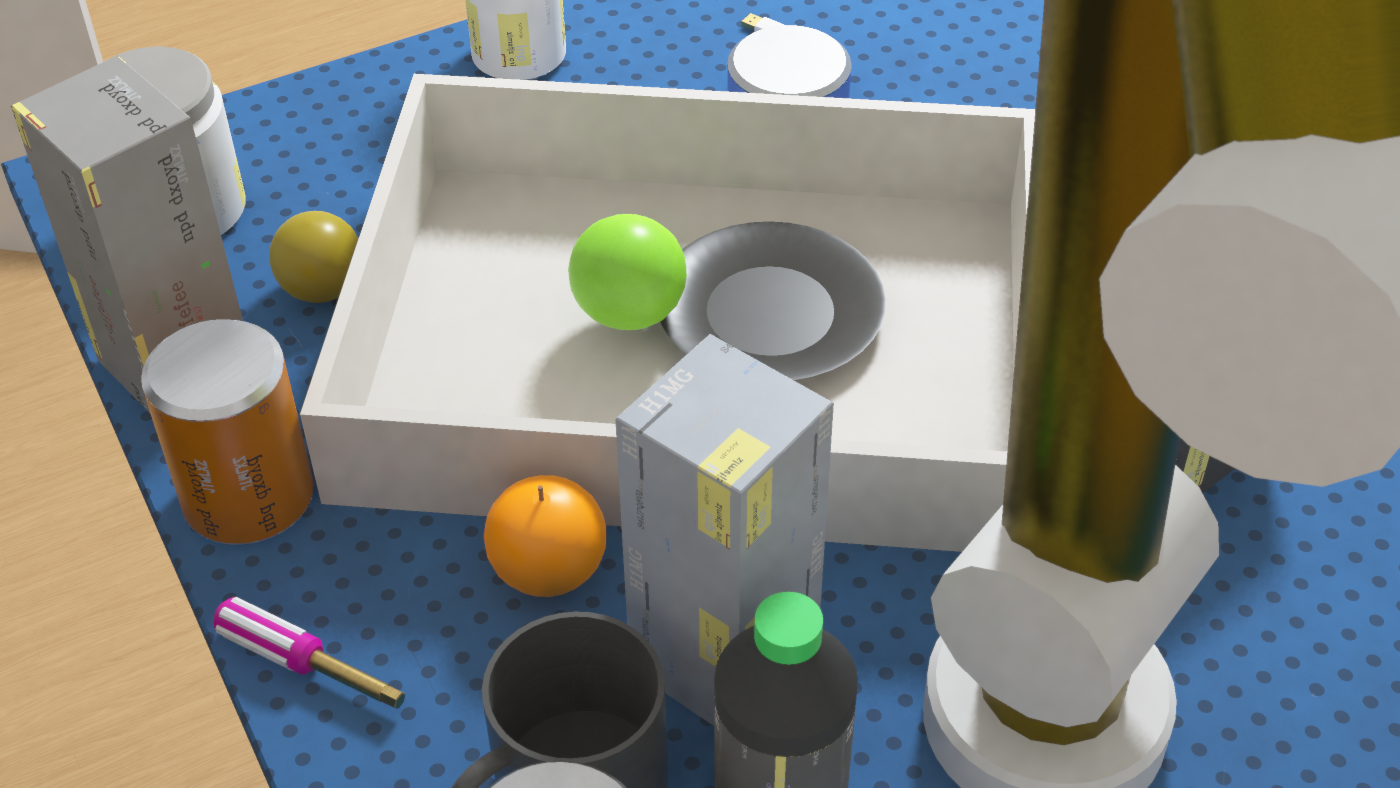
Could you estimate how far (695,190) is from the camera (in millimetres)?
1249

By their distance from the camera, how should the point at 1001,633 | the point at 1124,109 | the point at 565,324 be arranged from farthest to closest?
1. the point at 565,324
2. the point at 1001,633
3. the point at 1124,109

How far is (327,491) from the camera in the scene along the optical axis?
1.062 m

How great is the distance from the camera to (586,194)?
1247 millimetres

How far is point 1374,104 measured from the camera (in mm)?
503

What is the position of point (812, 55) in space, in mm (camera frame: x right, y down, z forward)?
(77, -232, 1296)

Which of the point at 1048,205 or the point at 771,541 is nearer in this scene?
the point at 1048,205

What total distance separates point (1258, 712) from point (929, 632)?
172 mm

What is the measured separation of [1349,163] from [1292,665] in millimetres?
551

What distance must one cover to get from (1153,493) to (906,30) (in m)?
0.656

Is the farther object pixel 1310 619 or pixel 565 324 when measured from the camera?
pixel 565 324

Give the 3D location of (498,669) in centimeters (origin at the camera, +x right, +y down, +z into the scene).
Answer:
(-9.6, 13.1, 89.9)

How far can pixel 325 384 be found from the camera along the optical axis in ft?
3.382

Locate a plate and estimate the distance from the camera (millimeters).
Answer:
[779,297], 1173 millimeters

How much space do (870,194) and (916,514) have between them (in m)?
0.294

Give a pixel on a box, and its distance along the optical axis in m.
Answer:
(718, 506), 0.836 m

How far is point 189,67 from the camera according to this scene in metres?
1.174

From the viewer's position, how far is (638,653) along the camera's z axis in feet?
2.987

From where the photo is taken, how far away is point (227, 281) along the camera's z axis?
1083mm
